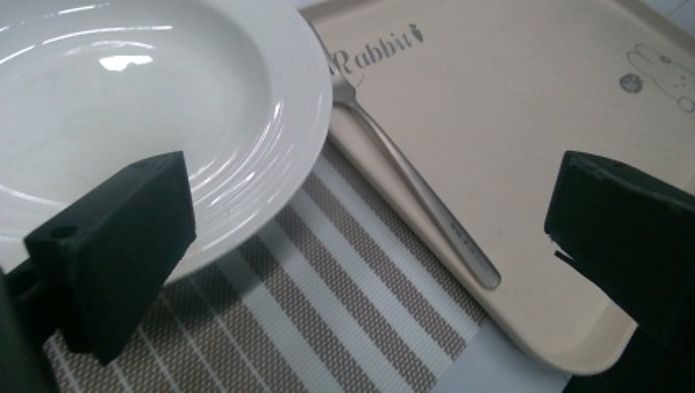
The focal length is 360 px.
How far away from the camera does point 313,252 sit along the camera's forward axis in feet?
0.568

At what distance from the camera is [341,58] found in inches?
9.50

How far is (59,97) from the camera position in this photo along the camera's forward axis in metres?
0.178

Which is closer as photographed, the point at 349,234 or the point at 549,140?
the point at 349,234

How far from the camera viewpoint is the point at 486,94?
25.4 centimetres

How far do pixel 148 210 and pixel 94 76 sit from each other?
0.545 ft

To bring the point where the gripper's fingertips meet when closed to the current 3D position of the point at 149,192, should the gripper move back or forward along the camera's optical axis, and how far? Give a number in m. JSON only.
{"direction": "back", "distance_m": 0.037}

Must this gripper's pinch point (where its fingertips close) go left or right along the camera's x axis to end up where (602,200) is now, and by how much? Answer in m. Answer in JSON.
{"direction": "right", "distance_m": 0.047}

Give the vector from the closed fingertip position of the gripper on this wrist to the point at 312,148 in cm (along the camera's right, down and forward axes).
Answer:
(-2.1, -1.7, 5.4)

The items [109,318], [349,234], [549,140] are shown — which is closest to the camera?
[109,318]

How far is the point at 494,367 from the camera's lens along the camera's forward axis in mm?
165

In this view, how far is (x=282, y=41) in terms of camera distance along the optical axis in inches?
7.68

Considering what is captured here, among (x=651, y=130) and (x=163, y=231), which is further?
(x=651, y=130)

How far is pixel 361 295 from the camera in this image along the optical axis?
16.8cm

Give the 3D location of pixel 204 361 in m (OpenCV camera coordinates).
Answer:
(-0.057, 0.065, 0.141)

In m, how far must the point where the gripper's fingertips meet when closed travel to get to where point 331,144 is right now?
0.105

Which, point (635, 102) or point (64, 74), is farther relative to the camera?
point (635, 102)

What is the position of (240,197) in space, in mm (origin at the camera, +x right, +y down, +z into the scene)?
(-44, 0, 145)

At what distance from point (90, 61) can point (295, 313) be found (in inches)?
6.88

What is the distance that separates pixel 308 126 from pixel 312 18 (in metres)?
0.127

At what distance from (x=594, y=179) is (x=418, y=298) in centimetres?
11.4

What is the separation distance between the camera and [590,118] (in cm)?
26.7

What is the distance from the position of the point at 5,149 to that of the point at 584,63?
0.395 metres

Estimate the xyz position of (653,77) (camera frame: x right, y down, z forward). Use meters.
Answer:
(0.273, -0.107, 0.315)

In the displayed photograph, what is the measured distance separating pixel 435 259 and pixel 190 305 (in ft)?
0.388

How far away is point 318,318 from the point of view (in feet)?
0.520

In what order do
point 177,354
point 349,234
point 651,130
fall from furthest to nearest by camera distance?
point 651,130 → point 349,234 → point 177,354
